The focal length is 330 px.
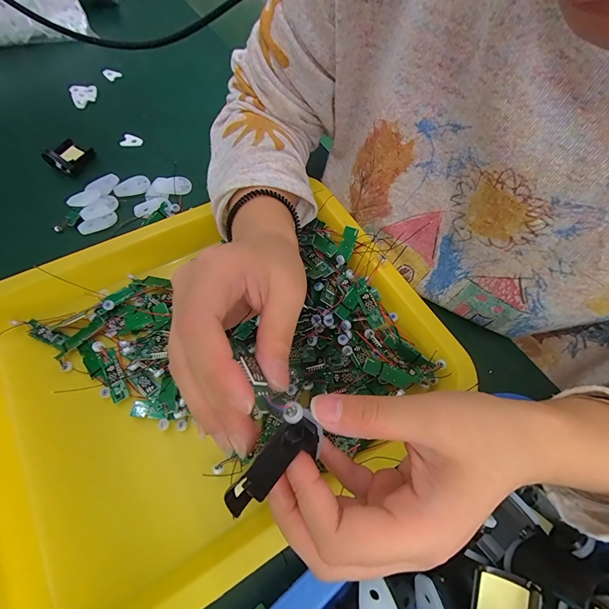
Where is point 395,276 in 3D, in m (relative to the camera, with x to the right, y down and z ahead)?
(0.077, -0.024, 0.276)

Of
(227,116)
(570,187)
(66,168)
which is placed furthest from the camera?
(66,168)

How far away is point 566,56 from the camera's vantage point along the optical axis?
0.483 ft

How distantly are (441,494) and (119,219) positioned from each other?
344 mm

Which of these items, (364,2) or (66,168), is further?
(66,168)

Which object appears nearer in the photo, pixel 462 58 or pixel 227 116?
pixel 462 58

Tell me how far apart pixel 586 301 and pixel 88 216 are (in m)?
0.416

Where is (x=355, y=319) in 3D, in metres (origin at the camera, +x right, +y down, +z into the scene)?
(0.043, 0.013, 0.274)

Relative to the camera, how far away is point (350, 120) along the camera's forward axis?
0.268 m

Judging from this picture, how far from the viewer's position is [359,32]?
208 millimetres

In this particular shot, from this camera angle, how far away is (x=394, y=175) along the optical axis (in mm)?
244

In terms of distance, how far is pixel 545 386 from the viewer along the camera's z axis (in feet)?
0.836

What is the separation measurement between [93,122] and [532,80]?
1.458 feet

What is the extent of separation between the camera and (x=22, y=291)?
0.836 ft

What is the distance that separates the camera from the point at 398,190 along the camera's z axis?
251mm

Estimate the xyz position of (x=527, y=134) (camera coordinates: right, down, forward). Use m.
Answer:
(0.116, -0.088, 0.169)

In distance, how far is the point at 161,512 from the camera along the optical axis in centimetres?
21.8

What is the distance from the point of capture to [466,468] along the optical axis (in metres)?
0.127

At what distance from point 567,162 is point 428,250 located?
0.114 metres

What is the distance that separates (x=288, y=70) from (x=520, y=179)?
0.181 meters

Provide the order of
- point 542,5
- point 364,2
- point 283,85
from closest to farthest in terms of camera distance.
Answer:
point 542,5, point 364,2, point 283,85

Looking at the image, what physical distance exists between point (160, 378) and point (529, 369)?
29.2 centimetres

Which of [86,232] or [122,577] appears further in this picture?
[86,232]
